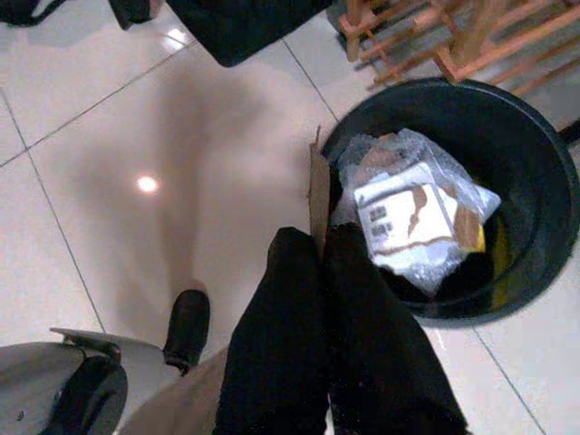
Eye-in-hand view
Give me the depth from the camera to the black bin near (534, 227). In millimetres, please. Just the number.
428

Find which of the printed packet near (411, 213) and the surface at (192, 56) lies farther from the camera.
surface at (192, 56)

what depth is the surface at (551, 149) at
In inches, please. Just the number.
15.6

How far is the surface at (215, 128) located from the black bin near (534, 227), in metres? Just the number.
0.529

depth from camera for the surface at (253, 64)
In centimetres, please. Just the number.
69.6

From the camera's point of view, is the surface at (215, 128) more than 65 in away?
No.

